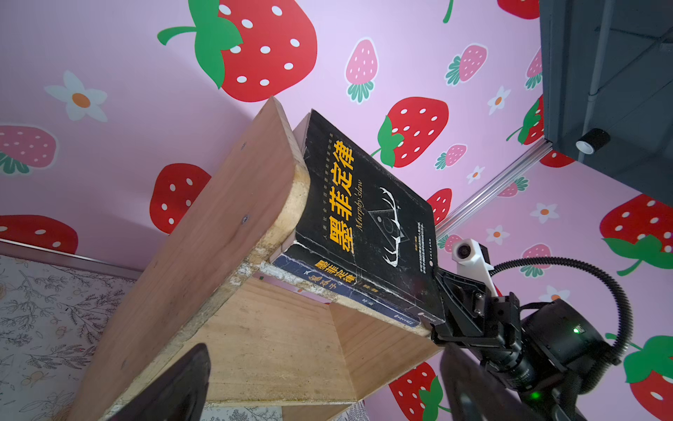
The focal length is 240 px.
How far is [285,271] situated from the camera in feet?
0.56

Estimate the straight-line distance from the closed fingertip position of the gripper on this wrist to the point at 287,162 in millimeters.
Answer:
121

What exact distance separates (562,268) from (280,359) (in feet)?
2.48

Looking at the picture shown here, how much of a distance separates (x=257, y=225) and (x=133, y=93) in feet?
1.17

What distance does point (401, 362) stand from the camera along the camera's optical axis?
428 mm

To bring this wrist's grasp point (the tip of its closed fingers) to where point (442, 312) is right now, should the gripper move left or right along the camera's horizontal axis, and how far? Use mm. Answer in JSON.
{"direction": "right", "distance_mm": 134}

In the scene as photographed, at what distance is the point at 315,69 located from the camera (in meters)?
0.42

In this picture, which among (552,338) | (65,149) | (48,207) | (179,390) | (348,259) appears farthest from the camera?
(48,207)

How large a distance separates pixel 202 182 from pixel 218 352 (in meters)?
0.30

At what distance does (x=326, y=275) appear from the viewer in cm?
17.9

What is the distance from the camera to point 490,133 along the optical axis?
0.66 m

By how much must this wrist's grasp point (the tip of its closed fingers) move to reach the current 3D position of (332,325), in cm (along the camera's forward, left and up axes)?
(45.9, -1.3, -17.6)

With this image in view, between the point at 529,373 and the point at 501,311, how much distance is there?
8.9 centimetres

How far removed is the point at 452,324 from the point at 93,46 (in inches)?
22.49

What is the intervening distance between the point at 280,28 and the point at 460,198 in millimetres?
728

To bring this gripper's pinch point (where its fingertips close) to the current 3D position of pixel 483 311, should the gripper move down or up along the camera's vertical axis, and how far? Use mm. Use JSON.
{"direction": "down", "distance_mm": 49}

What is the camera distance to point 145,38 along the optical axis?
32.1 cm

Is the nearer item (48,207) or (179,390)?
(179,390)

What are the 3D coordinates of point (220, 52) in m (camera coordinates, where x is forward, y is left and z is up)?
(0.358, 0.161, 0.241)

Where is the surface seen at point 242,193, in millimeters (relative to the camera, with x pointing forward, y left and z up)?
(212, 76, 24)

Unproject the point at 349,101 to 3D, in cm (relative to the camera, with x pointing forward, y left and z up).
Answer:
(47.5, -4.7, 22.6)

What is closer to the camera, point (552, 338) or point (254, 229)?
point (254, 229)

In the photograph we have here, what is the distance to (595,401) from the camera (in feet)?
1.71

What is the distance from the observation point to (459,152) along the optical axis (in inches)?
26.34

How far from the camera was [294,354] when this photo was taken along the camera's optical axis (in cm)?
41.5

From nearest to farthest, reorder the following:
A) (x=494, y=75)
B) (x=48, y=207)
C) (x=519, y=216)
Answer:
(x=48, y=207) < (x=494, y=75) < (x=519, y=216)

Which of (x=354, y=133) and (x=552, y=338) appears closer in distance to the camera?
(x=552, y=338)
